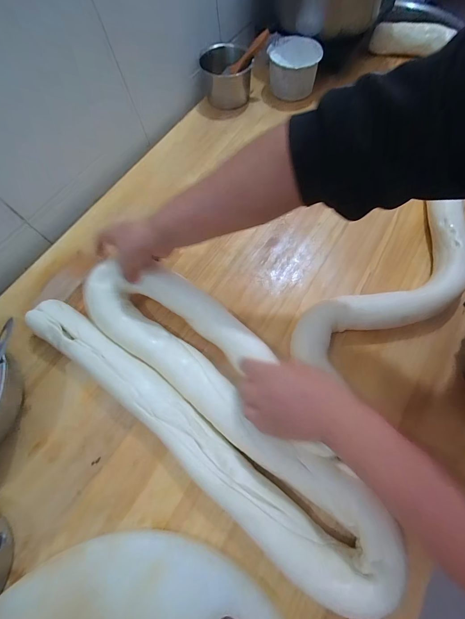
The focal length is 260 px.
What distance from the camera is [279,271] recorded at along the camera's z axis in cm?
49.6

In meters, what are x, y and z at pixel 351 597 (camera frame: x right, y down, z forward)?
(0.127, 0.306, 0.258)

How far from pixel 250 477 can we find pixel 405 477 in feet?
0.62

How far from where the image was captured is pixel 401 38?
68.9 cm

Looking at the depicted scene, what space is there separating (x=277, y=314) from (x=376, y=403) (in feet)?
0.71

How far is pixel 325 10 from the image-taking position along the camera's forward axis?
607 mm

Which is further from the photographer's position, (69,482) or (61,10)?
(61,10)

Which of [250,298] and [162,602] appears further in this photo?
[250,298]

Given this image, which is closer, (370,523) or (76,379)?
(370,523)

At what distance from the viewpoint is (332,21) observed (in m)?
0.63

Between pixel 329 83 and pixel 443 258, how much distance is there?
0.63 metres

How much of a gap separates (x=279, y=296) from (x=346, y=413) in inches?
10.18

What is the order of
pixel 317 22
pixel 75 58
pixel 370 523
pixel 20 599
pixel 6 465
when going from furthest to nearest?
pixel 317 22
pixel 75 58
pixel 6 465
pixel 20 599
pixel 370 523

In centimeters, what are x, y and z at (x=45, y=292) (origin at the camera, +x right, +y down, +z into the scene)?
(-34.1, -2.9, 52.0)

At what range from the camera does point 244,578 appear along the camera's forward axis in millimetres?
319

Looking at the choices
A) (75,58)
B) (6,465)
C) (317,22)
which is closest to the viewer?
(6,465)

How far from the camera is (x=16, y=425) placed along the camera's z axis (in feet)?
1.40

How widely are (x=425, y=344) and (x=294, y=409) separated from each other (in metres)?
0.30

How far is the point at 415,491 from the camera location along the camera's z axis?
211mm

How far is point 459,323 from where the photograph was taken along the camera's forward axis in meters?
0.42

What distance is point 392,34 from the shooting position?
2.228 feet

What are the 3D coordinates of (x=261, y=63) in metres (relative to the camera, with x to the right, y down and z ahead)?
(0.081, -0.648, 0.717)

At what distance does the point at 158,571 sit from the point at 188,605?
5.1 cm
